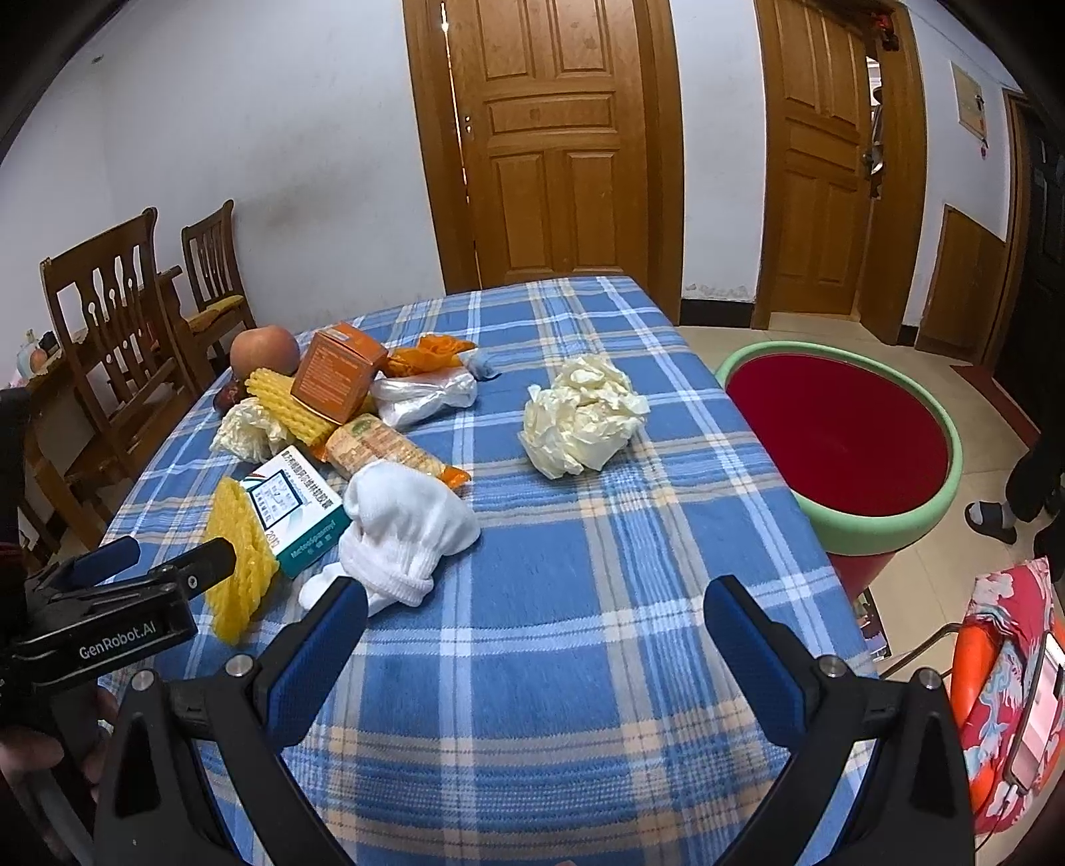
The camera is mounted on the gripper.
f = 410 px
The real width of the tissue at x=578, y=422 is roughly 4.9 cm.
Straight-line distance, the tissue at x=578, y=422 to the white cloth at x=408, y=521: 9.7 cm.
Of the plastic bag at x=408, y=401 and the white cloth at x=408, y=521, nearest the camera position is the white cloth.
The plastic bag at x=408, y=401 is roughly 3.1 cm across.
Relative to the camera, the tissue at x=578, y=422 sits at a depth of 20.6 cm.
